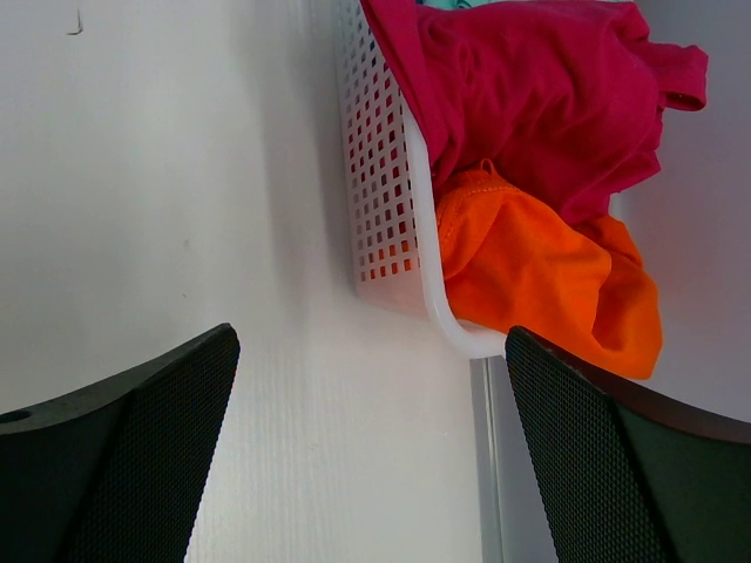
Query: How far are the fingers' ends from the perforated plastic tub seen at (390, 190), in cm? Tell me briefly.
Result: The perforated plastic tub seen at (390, 190) is 13.2 cm away.
